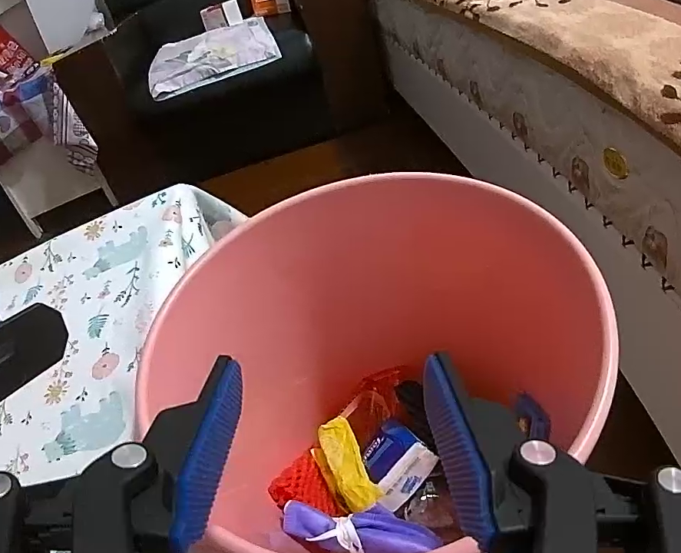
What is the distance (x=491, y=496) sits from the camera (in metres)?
0.073

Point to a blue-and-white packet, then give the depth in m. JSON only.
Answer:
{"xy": [398, 456], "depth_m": 0.302}

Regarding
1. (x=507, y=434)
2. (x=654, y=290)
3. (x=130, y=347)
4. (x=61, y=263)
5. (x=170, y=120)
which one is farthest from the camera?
(x=170, y=120)

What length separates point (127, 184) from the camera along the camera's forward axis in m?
1.349

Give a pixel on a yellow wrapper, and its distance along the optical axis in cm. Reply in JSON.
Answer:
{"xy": [345, 452], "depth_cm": 32.4}

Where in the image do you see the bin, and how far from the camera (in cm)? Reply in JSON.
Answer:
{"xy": [379, 279], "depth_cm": 31.4}

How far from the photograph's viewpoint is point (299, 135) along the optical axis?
1.342 meters

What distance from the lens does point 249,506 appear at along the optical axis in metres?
0.246

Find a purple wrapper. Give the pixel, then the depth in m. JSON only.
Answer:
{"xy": [356, 525], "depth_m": 0.264}

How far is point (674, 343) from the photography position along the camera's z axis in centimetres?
43.0

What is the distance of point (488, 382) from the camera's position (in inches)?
12.89

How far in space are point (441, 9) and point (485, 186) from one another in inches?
26.05

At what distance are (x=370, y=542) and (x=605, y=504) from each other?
0.223 metres

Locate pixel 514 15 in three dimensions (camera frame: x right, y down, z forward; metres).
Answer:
(0.245, -0.359, 0.554)

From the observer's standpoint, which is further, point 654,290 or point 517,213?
point 654,290

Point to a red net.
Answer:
(299, 483)

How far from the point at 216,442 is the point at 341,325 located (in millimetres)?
243

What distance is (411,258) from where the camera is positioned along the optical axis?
11.79 inches

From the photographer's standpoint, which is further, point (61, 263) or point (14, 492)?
point (61, 263)

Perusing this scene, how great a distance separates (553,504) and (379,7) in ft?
4.280

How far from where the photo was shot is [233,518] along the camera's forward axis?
20.5 centimetres

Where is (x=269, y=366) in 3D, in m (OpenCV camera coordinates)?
(-0.047, 0.061, 0.311)
